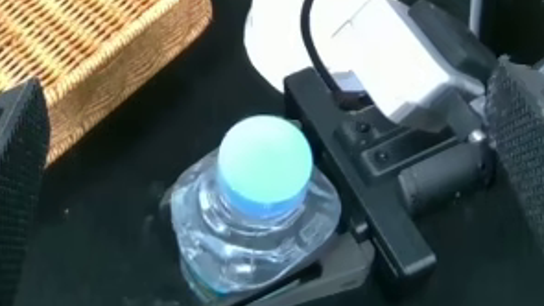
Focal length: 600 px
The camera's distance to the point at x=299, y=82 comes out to 286 mm.
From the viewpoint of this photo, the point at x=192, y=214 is 230 mm away.
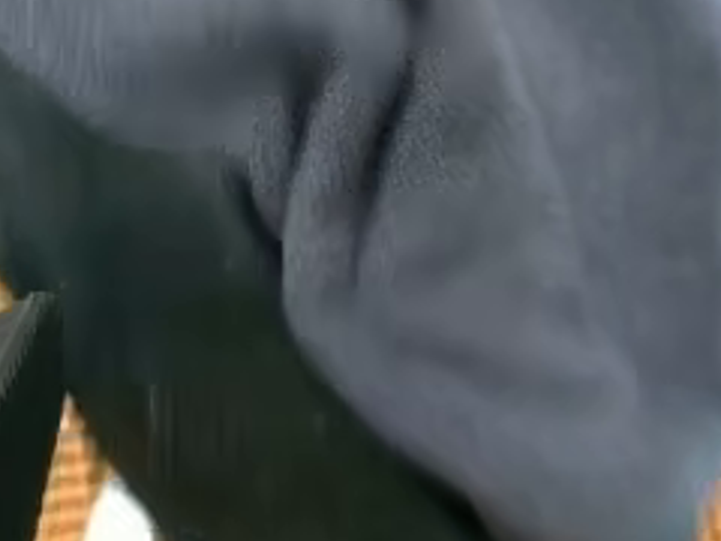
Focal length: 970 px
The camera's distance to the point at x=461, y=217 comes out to 140 mm.
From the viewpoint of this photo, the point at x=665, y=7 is 146 mm away.
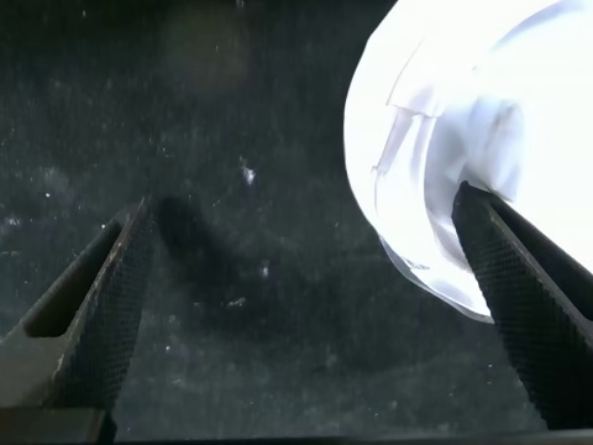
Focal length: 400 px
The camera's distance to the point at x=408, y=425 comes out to 175 mm.
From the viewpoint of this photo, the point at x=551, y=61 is 110 mm away.
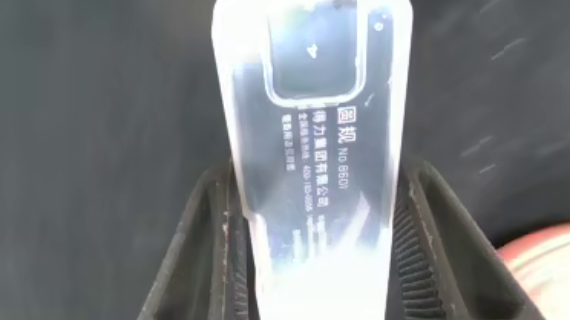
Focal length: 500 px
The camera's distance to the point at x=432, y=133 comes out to 213 mm.
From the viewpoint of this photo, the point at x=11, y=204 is 196 mm away.
